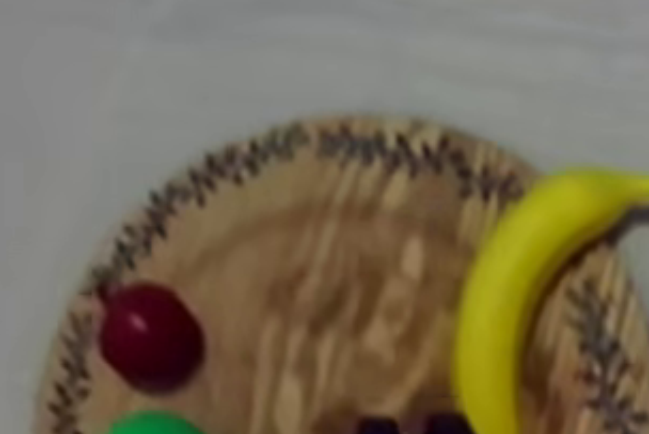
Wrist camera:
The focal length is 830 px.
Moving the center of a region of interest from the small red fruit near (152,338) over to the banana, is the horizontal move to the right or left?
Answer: right
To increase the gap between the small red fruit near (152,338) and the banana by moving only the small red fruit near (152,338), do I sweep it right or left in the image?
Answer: left
